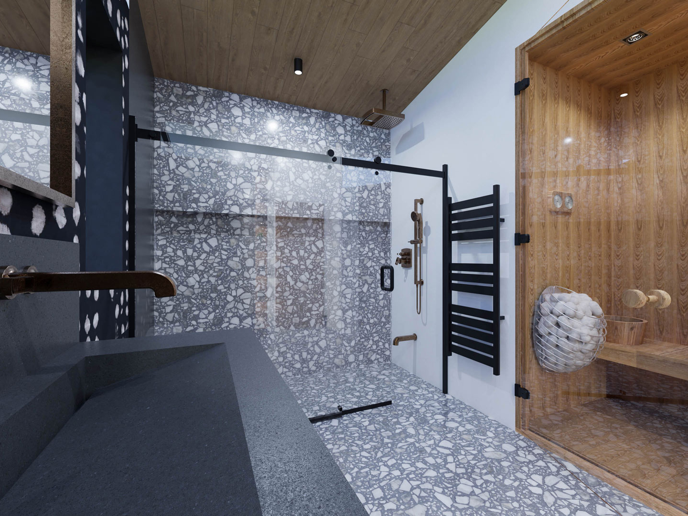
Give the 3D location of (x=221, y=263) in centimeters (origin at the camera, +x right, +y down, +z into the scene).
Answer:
(-79, 4, 226)

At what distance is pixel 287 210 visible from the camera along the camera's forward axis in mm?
2118

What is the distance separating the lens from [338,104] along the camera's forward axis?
3.01 metres

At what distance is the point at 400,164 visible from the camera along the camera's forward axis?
130 inches

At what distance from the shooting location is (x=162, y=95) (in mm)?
2663

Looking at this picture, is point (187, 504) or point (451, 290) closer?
point (187, 504)

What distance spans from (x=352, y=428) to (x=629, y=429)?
1.37 meters

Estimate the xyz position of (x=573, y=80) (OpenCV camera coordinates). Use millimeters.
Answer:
(1150, -887, 1637)

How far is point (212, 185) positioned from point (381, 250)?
1.55m

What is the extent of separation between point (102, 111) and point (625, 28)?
2.21m

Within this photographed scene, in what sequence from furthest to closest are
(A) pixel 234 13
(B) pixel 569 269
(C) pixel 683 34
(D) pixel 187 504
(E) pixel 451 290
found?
(E) pixel 451 290
(A) pixel 234 13
(B) pixel 569 269
(C) pixel 683 34
(D) pixel 187 504

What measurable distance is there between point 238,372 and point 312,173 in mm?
1605

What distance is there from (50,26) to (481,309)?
2228mm

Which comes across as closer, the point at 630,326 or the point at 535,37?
the point at 630,326

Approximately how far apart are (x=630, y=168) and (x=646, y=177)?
3.0 inches

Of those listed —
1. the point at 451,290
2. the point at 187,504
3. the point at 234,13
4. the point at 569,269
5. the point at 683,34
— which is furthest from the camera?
the point at 451,290

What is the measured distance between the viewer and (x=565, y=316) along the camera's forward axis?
1.61 meters

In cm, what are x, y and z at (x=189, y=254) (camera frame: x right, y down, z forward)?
(-104, -2, 235)

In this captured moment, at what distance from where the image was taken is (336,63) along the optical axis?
2455 mm

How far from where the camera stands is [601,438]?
150cm

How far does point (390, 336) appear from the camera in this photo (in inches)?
122

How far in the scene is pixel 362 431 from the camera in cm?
199

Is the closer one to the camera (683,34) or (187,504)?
(187,504)
